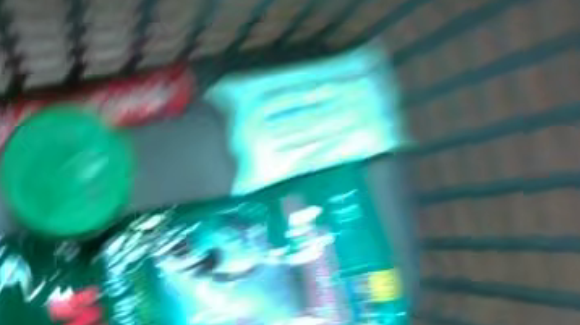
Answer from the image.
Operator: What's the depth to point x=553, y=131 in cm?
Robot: 30.2 centimeters
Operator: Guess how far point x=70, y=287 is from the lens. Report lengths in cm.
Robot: 30.3 centimeters
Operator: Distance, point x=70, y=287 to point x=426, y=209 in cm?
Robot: 25.1 centimeters
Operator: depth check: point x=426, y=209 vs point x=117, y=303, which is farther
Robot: point x=426, y=209
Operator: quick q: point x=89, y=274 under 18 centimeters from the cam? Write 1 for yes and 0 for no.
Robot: 0
